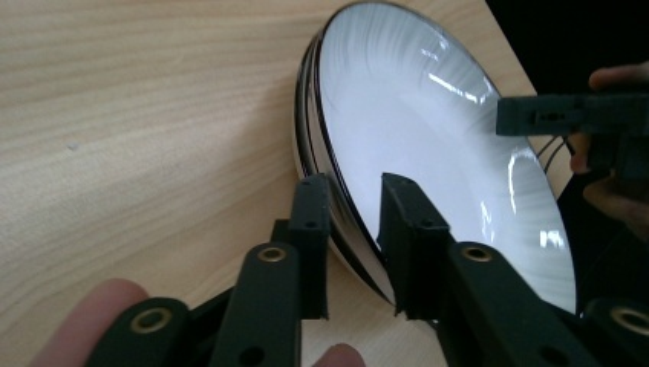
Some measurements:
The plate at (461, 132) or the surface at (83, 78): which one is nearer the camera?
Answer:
The surface at (83, 78)
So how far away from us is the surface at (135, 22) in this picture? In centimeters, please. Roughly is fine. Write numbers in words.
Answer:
Fifteen centimetres
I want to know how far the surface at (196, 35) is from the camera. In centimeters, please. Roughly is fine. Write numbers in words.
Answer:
Sixteen centimetres
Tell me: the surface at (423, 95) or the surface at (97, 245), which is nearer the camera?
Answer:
The surface at (97, 245)
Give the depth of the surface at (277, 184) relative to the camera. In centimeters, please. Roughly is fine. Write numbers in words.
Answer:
Sixteen centimetres
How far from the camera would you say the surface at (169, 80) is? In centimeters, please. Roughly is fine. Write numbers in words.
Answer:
Fifteen centimetres
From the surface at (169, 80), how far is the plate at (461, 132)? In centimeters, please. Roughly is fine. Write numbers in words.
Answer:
Nineteen centimetres
